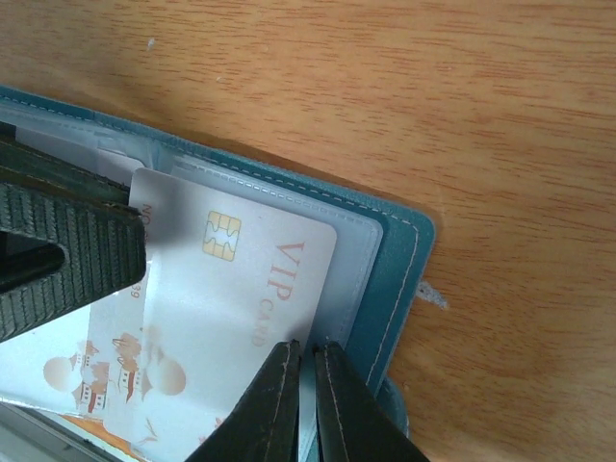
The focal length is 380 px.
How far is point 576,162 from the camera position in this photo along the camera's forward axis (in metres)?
0.074

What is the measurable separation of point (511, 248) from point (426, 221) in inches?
0.72

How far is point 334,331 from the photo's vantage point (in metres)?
0.093

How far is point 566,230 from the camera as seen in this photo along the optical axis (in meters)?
0.076

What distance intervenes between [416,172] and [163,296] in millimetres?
71

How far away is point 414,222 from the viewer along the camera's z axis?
86 millimetres

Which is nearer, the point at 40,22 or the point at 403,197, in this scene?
the point at 403,197

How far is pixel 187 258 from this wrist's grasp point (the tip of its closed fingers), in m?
0.040

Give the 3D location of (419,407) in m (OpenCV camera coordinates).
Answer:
(0.029, 0.045, 0.095)

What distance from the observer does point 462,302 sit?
0.086m

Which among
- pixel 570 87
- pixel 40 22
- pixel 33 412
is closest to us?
pixel 570 87

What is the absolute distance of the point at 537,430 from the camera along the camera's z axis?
0.280 ft

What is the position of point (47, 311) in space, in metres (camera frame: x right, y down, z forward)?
(-0.053, 0.017, 0.077)

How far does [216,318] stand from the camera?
9.7 cm

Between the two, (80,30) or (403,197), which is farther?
(80,30)

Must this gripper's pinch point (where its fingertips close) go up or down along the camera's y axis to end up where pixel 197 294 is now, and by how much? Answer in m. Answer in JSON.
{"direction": "up", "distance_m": 0.017}

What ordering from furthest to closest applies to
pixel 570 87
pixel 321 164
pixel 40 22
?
pixel 40 22 > pixel 321 164 > pixel 570 87

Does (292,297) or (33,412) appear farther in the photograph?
(33,412)

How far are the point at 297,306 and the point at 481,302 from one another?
0.042 meters

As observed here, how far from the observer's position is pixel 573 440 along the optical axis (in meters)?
0.083

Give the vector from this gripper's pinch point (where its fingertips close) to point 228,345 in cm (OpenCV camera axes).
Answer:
(-2.1, -0.3, 0.3)

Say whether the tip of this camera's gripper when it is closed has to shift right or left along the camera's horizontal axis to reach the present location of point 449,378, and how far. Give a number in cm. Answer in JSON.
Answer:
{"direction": "right", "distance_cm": 3.4}

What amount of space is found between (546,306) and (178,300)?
8.7cm

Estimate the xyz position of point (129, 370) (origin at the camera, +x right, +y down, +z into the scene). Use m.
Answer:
(-0.051, 0.041, 0.108)

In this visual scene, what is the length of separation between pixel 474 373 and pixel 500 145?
52mm

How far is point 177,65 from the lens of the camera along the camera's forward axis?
0.332ft
